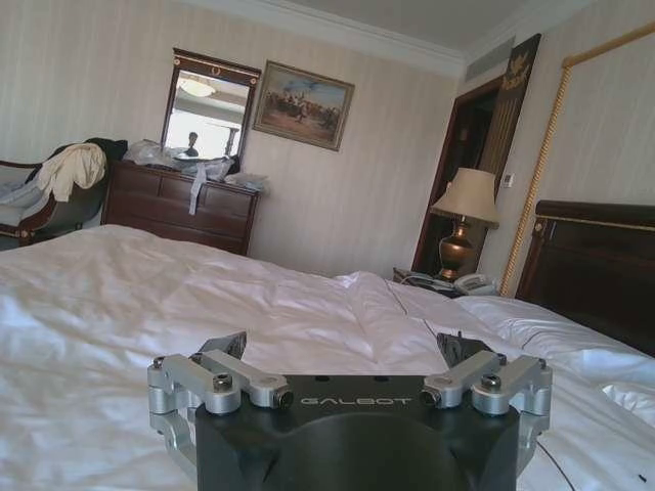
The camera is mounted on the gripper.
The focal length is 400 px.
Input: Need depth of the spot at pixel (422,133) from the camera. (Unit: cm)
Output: 379.4
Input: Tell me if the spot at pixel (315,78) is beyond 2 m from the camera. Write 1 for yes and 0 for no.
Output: 1
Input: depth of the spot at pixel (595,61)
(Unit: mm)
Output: 2026
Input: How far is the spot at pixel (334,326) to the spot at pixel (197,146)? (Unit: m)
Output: 2.926
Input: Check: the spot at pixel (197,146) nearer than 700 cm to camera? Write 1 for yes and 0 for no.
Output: 1
